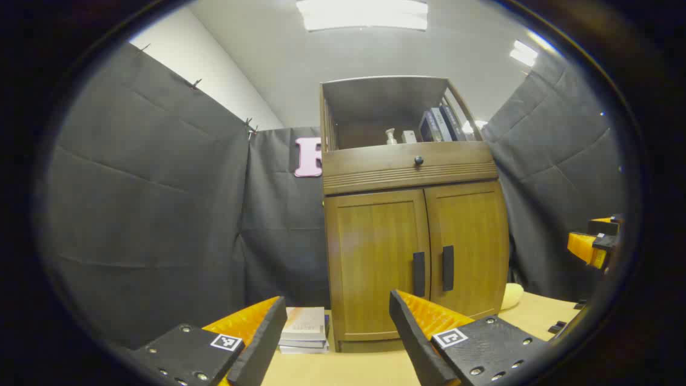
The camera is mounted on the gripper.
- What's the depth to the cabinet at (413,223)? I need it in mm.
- Roughly 543 millimetres
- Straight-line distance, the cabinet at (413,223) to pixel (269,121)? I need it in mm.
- Roughly 2893 millimetres
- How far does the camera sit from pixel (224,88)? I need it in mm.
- Roughly 1531 millimetres
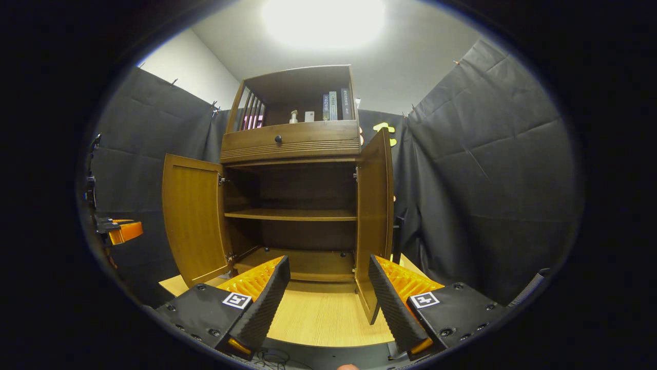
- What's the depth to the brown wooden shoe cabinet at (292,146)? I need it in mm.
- Roughly 537 millimetres
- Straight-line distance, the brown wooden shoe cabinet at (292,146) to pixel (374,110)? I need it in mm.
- Roughly 1325 millimetres
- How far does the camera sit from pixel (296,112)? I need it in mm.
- Roughly 785 millimetres
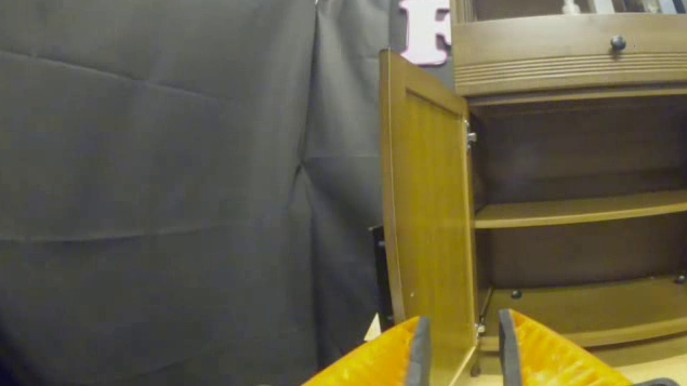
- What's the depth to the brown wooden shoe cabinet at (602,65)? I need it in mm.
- Roughly 428 millimetres
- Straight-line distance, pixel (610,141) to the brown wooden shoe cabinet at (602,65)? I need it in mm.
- Roughly 367 millimetres
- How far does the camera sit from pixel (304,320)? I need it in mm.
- Roughly 1177 millimetres
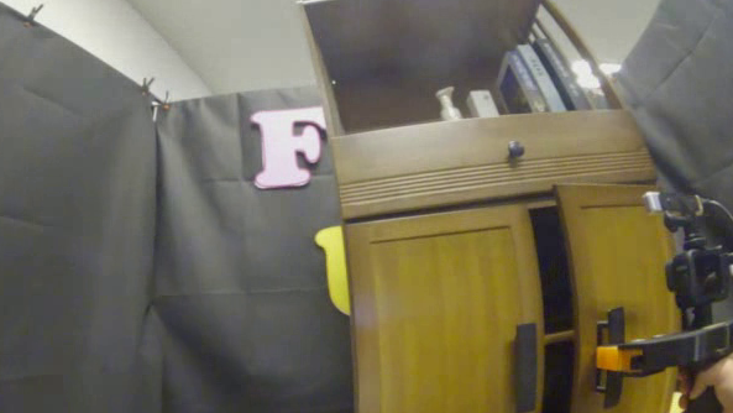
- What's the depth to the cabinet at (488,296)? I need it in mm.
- Roughly 594 millimetres
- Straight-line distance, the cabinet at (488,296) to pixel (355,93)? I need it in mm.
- Roughly 819 millimetres
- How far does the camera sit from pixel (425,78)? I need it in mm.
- Roughly 1179 millimetres
